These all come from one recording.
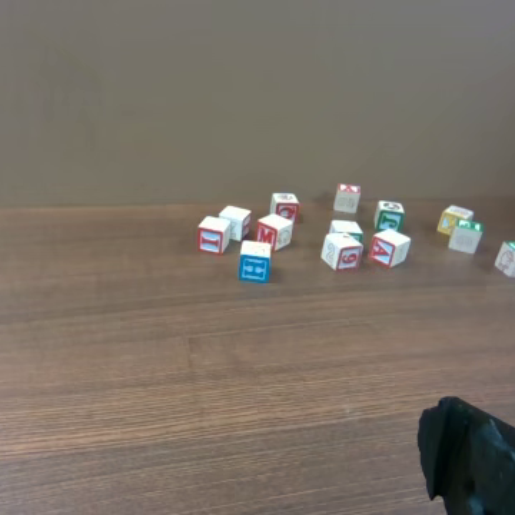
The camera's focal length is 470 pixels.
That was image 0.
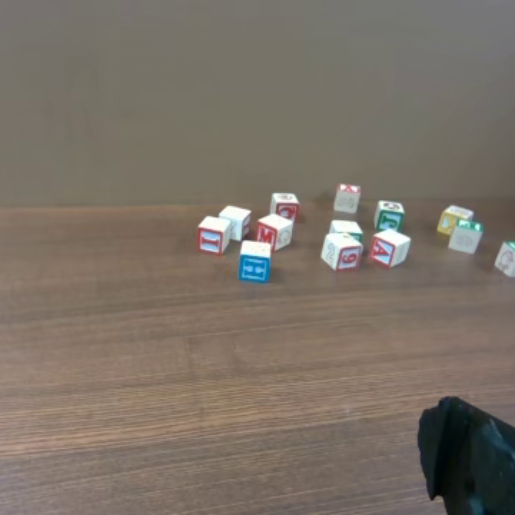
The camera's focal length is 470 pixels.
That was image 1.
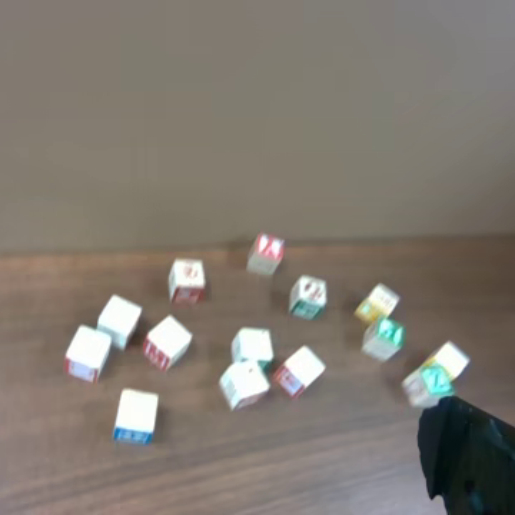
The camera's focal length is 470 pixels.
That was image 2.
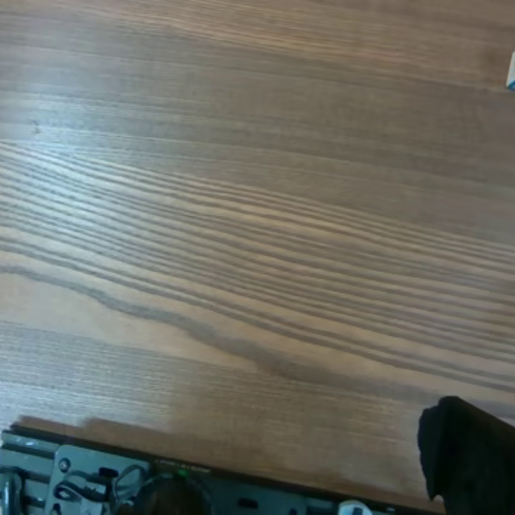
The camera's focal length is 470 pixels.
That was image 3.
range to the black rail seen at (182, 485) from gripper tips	0.29m.
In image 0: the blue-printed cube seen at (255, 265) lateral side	Right.
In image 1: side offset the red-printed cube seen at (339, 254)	Right: 0.14m.
